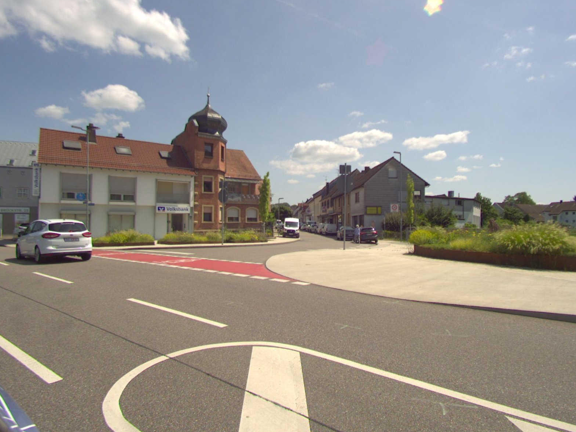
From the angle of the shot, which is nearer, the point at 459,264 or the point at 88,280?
the point at 88,280

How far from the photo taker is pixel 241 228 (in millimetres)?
39093

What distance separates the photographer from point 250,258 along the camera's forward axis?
1529 cm

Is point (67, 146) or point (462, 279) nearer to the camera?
point (462, 279)

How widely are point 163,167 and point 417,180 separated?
2975 centimetres

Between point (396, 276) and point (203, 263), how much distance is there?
692cm

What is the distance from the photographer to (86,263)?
1338 centimetres

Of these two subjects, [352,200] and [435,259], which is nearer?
[435,259]

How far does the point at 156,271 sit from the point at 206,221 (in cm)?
2532

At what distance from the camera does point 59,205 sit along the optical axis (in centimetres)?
2883

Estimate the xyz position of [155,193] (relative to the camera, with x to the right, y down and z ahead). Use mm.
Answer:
(-11886, -2003, 32819)

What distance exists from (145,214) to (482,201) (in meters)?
68.6

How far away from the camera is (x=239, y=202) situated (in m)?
39.1

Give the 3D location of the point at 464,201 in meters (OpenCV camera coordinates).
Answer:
(29.66, -2.36, 61.40)

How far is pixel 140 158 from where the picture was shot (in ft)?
110

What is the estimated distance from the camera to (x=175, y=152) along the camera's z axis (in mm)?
37586

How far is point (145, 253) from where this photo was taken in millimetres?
18558

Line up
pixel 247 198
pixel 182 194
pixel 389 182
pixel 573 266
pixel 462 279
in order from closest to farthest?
pixel 462 279 < pixel 573 266 < pixel 182 194 < pixel 247 198 < pixel 389 182

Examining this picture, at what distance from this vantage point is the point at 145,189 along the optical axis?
32360mm

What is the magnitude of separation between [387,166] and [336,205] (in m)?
21.0

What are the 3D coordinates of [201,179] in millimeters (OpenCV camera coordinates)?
(-8356, -3392, 35275)

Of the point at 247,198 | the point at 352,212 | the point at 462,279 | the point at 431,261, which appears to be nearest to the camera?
the point at 462,279

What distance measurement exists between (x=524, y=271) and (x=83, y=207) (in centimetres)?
3085
